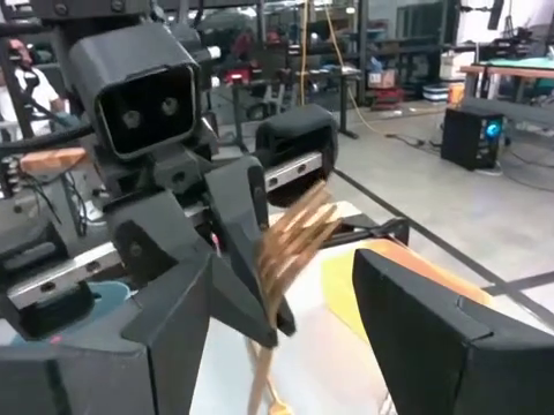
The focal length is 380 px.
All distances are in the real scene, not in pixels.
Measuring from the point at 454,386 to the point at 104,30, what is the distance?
0.210 metres

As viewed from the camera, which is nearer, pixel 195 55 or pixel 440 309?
pixel 440 309

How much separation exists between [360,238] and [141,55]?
1.917 feet

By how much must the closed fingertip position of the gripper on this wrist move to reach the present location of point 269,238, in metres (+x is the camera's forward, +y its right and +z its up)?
(0.031, -0.007, 0.006)

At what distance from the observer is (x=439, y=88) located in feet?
17.211

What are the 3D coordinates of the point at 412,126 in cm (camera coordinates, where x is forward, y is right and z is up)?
(458.1, 162.1, 97.9)

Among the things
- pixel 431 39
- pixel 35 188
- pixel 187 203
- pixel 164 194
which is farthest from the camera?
pixel 431 39

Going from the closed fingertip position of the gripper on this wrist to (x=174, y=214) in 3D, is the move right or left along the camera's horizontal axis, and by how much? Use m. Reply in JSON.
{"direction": "left", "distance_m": 0.048}

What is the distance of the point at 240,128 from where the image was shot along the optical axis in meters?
4.016

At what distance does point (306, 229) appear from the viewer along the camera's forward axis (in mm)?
131

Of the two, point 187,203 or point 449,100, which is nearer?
point 187,203

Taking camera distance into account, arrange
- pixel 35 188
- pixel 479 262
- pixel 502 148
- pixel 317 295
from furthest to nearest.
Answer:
pixel 502 148 → pixel 479 262 → pixel 35 188 → pixel 317 295

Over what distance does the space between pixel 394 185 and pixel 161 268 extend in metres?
3.108

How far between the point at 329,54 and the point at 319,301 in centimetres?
437.9

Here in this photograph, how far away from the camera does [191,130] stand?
18.1cm

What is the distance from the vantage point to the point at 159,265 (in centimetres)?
16.3

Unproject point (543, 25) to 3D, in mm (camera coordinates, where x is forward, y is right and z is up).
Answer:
(3365, 2324, 1591)

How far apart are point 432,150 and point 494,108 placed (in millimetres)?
723

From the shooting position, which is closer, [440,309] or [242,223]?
[440,309]

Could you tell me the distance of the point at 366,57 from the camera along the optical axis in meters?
4.877

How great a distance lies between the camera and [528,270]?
1974 millimetres

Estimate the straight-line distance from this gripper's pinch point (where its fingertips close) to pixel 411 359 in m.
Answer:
0.041

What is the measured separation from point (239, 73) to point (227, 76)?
122mm

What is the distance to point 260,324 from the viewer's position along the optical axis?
0.139m

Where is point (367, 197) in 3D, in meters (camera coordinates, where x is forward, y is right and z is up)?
(2.924, 0.690, 0.077)

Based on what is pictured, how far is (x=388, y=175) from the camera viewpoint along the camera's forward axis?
3292 millimetres

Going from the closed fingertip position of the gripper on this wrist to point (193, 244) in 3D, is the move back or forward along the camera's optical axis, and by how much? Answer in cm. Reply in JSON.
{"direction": "forward", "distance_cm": 4.9}
